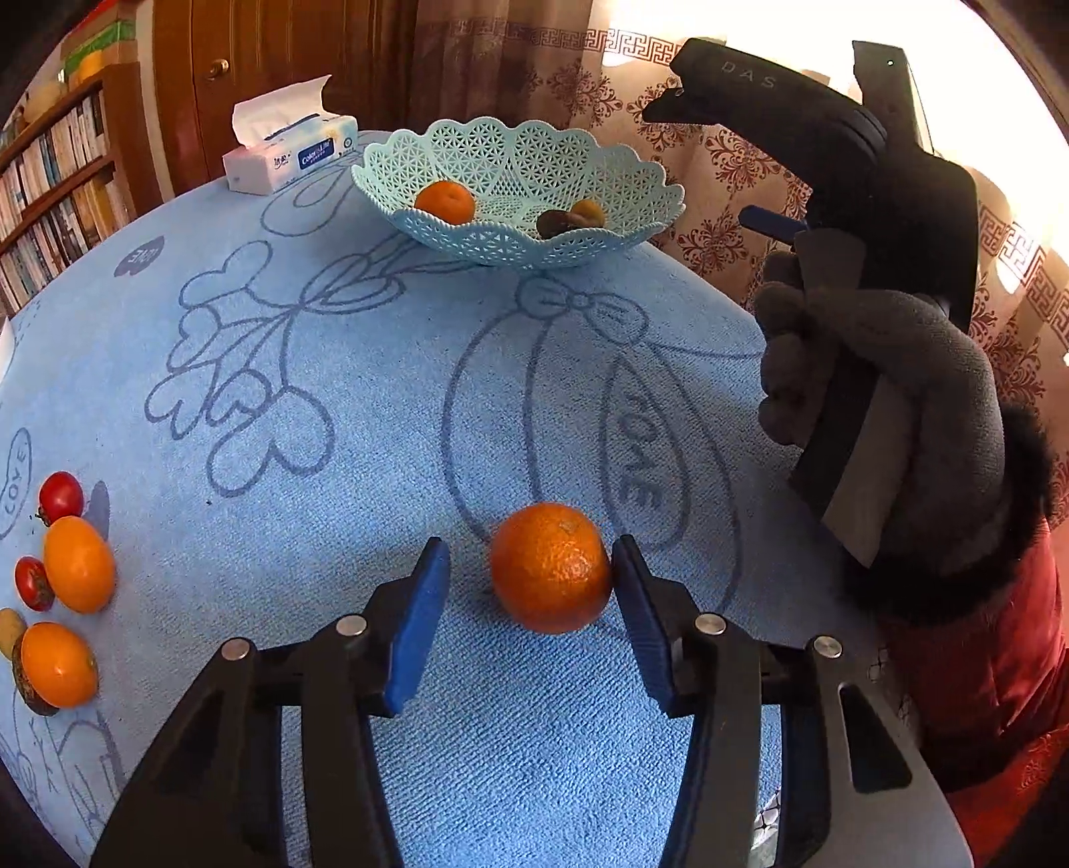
> How wide must the gripper open to fit around the orange seen at 551,577?
A. 3.3 centimetres
B. 6.0 centimetres
C. 11.0 centimetres
D. 1.8 centimetres
A. 3.3 centimetres
> How do the tissue box seen at 287,137 and the orange seen at 551,577 compare, which is closer to the camera?
A. the orange
B. the tissue box
A. the orange
> Tell me the distance from the viewpoint to the basket.
A. 29.8 centimetres
B. 62.6 centimetres
C. 275.5 centimetres
D. 131.3 centimetres
A. 29.8 centimetres
